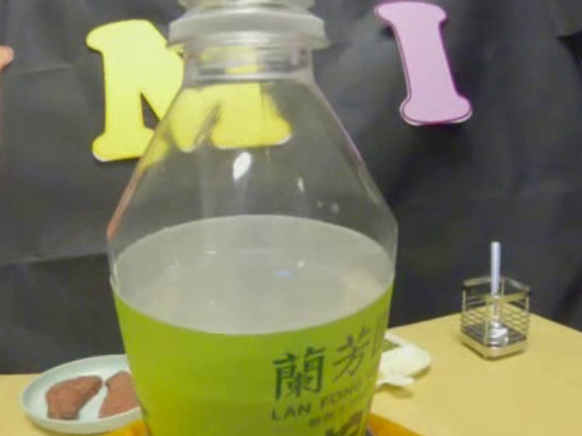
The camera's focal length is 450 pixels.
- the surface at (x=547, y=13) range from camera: 87.1 centimeters
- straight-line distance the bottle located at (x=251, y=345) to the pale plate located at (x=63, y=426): 45.5 centimeters
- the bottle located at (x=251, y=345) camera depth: 7.2 centimeters
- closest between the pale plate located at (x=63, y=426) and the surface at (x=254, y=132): the surface at (x=254, y=132)
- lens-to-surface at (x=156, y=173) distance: 8.2 centimeters
